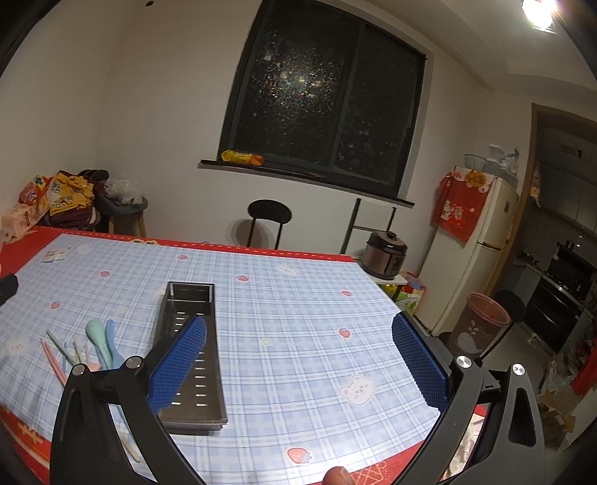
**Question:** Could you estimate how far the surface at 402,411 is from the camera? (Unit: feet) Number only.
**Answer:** 0.9

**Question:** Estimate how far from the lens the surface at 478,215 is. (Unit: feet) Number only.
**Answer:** 4.1

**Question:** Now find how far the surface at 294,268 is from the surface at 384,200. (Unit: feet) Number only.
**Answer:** 4.0

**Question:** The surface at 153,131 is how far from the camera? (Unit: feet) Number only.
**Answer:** 3.4

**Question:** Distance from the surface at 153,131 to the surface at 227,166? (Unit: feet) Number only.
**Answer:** 1.7

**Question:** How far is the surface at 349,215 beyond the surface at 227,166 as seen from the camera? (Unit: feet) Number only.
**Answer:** 1.2

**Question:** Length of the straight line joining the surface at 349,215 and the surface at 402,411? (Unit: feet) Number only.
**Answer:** 4.7

